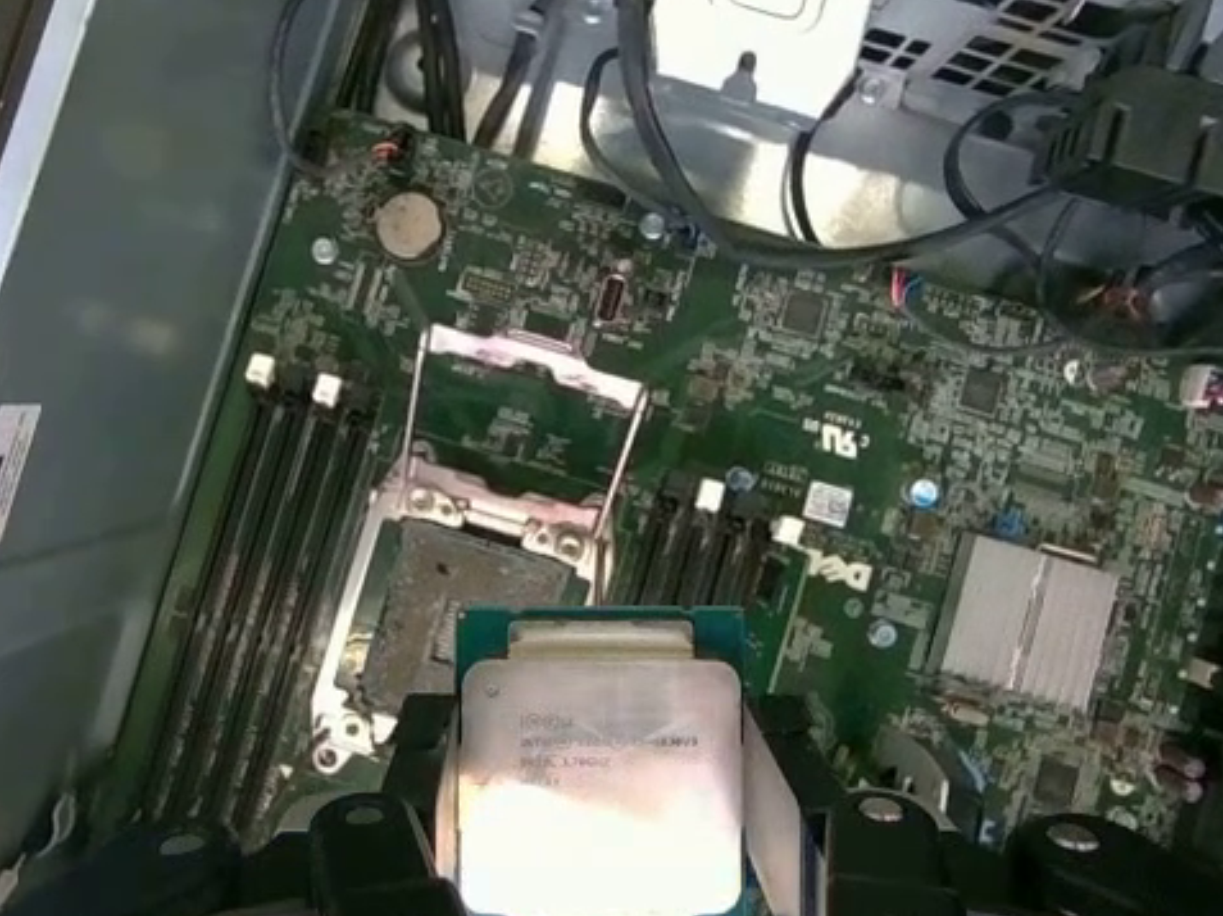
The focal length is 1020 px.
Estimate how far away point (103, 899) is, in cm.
9.8
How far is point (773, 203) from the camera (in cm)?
32.6
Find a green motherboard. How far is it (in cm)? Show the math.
Location: (965, 545)
Edges: (206, 457), (1168, 740)
Size in pixels = √((1168 - 206)² + (740 - 457)²) = 1003 px
Physical size ≈ 30.0 cm
Distance = focal length · physical size / size in pixels = 1020 · 30.0 / 1003 = 30.5 cm
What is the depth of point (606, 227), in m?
0.313
